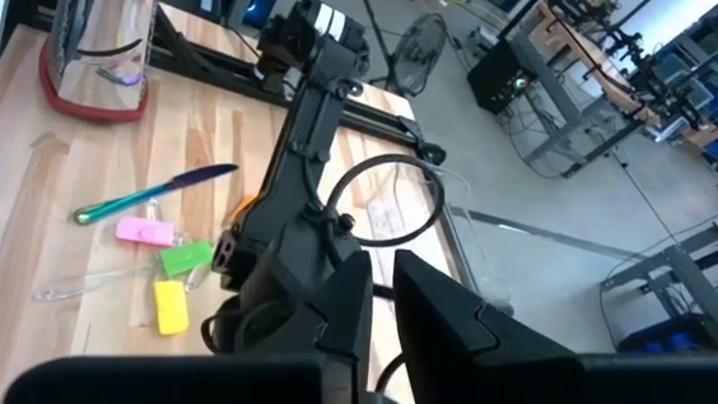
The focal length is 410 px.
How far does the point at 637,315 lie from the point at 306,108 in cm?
350.7

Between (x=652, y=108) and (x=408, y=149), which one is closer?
(x=408, y=149)

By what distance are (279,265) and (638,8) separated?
4677mm

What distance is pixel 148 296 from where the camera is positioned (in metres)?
0.45

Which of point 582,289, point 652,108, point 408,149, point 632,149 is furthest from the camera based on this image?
point 632,149

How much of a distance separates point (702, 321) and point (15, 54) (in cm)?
309.8

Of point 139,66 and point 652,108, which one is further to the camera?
point 652,108

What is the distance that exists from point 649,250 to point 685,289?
1.38m

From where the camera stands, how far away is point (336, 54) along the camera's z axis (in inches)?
13.90

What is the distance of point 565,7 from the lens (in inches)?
150.85

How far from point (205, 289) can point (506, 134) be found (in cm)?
360.2

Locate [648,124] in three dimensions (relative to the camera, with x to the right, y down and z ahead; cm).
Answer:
(236.6, -63.4, 341.1)

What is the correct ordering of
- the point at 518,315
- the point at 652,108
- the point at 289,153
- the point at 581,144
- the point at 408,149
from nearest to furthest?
1. the point at 289,153
2. the point at 408,149
3. the point at 518,315
4. the point at 652,108
5. the point at 581,144

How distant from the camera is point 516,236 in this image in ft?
9.08

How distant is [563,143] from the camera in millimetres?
3629

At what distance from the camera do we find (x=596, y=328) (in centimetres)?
265.8

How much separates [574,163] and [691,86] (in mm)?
1173

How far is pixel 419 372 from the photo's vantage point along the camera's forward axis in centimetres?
8.5

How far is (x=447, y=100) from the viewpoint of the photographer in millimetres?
3470

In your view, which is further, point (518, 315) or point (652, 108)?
point (652, 108)

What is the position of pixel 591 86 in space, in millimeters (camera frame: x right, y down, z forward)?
(2017, -1006, 3625)

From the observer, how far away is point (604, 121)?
3.61 metres

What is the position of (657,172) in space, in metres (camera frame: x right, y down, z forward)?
(3.579, -0.351, 5.005)
